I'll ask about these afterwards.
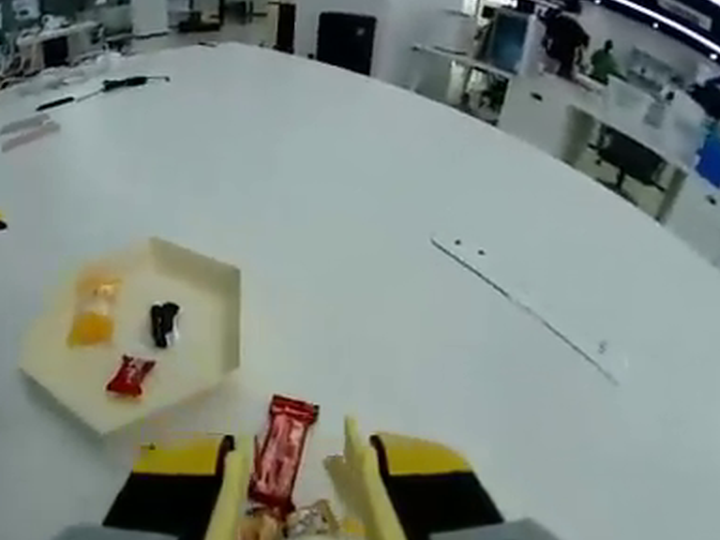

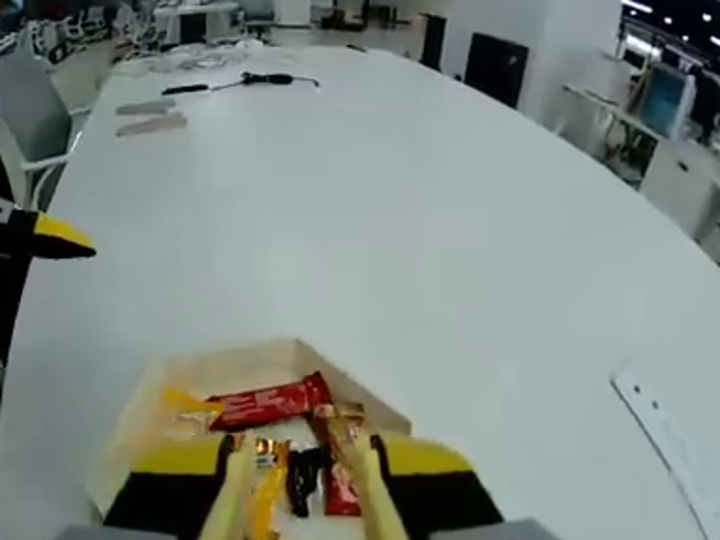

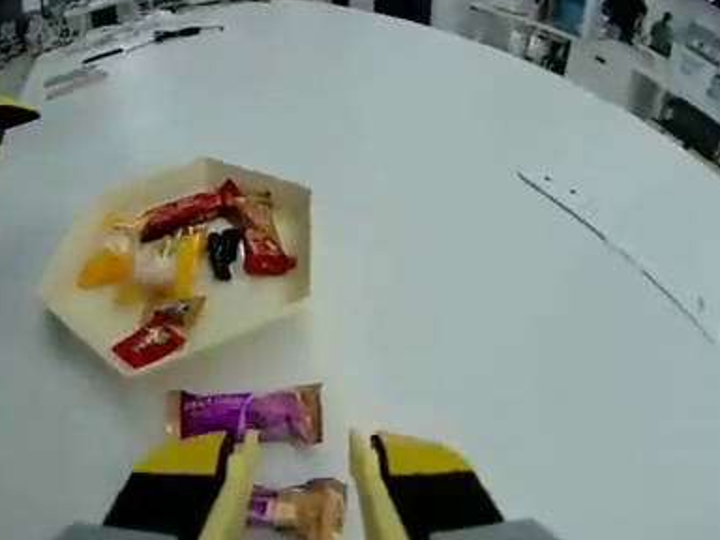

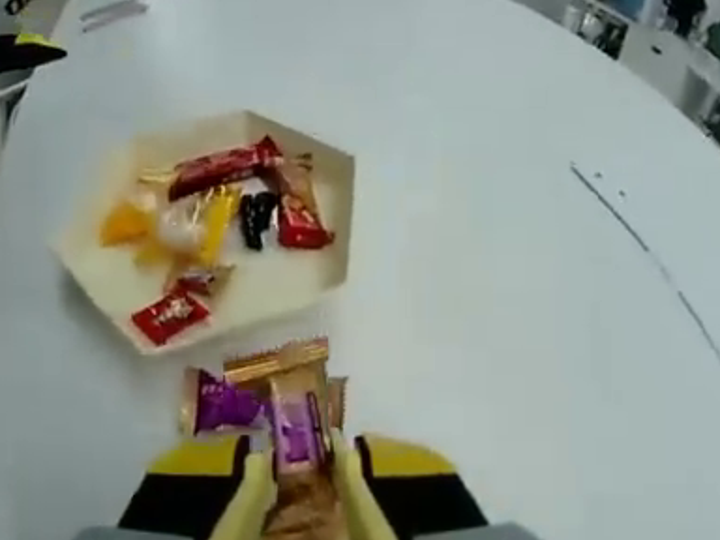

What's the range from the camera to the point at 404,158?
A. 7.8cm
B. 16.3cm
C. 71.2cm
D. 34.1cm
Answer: D. 34.1cm
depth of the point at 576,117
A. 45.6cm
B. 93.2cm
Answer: A. 45.6cm
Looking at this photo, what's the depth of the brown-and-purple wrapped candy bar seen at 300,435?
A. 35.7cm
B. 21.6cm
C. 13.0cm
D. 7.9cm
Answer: C. 13.0cm
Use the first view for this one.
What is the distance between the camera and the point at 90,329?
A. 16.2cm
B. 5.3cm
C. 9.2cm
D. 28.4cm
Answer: D. 28.4cm
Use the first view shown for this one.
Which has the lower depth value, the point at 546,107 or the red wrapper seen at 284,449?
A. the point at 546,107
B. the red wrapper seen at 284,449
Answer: B. the red wrapper seen at 284,449
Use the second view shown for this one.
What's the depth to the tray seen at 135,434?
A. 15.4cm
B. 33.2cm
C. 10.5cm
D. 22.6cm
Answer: D. 22.6cm
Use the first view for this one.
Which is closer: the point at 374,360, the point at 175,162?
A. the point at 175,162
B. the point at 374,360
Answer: B. the point at 374,360
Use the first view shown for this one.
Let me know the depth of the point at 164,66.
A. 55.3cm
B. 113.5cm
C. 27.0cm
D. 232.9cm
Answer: B. 113.5cm
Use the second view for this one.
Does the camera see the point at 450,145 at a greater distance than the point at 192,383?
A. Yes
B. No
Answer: A. Yes
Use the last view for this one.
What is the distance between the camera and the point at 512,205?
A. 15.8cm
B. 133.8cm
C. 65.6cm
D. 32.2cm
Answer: D. 32.2cm
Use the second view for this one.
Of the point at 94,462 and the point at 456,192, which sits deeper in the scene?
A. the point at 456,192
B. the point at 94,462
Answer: A. the point at 456,192
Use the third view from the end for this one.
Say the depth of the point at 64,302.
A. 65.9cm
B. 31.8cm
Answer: B. 31.8cm
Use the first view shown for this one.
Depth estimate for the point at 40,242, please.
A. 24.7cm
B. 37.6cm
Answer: B. 37.6cm
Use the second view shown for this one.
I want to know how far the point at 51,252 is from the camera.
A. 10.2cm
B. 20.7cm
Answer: B. 20.7cm
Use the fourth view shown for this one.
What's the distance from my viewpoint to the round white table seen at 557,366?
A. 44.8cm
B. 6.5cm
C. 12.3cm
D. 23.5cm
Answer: D. 23.5cm
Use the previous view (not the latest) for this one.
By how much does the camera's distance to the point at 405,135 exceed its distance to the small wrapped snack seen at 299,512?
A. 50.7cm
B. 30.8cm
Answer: B. 30.8cm
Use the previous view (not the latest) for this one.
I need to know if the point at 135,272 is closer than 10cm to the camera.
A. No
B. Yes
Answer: A. No
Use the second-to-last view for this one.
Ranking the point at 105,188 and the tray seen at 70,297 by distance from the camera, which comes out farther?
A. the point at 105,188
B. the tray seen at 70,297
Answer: A. the point at 105,188
